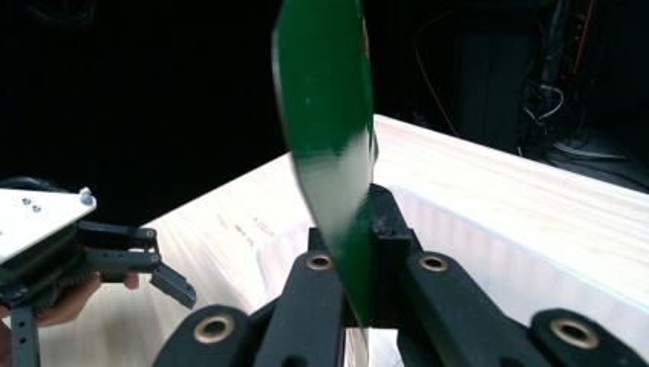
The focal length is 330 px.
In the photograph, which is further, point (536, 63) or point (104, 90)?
point (536, 63)

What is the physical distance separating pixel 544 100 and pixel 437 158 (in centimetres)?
118.6

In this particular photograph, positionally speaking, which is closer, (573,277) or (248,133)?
(573,277)

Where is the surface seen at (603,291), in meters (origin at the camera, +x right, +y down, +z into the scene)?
(0.145, 0.056, 0.172)

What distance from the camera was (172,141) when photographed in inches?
36.63

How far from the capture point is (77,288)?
0.867ft

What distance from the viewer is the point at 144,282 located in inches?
14.39

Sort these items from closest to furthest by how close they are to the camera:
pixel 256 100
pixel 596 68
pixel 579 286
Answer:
1. pixel 579 286
2. pixel 256 100
3. pixel 596 68

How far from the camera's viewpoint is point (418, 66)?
1.297m

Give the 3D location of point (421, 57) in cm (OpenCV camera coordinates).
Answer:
(37.6, -48.7, 128.0)

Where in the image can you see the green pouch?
(329, 129)

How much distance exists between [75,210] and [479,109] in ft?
4.419

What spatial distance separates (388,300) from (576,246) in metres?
0.318

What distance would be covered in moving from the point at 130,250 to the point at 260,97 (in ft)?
2.756

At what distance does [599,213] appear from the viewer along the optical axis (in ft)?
1.095

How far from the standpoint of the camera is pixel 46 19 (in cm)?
70.1

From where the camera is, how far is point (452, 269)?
69 millimetres

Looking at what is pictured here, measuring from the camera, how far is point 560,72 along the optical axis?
1.382m
